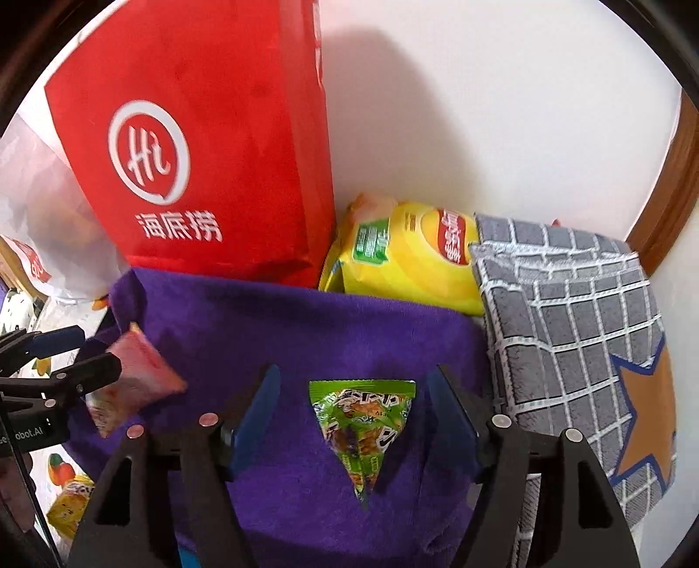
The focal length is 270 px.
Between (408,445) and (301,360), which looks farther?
(301,360)

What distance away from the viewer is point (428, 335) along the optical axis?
187 millimetres

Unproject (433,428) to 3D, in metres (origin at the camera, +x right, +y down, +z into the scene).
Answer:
(0.052, 0.088, 0.160)

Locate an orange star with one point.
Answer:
(649,413)

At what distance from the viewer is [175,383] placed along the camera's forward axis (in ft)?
0.55

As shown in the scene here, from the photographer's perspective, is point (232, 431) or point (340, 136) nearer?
point (232, 431)

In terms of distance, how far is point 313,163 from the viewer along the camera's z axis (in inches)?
6.40

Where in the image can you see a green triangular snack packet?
(365, 428)

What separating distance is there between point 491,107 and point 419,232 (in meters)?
0.15

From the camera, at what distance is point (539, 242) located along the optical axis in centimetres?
20.4

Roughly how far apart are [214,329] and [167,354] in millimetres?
53

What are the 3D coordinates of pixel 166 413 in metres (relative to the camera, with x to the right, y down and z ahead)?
(-0.153, 0.094, 0.163)

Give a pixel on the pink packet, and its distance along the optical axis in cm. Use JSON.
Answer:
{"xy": [136, 376], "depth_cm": 14.2}

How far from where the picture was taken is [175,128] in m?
0.10

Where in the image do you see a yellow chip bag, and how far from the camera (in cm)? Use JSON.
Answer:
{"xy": [411, 257], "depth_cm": 21.2}

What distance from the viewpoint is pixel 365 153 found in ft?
0.78

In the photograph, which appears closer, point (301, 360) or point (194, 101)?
point (194, 101)

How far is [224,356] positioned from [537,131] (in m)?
0.36

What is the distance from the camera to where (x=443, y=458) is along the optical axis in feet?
0.45

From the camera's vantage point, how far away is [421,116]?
203mm

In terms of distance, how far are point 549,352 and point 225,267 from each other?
0.885ft
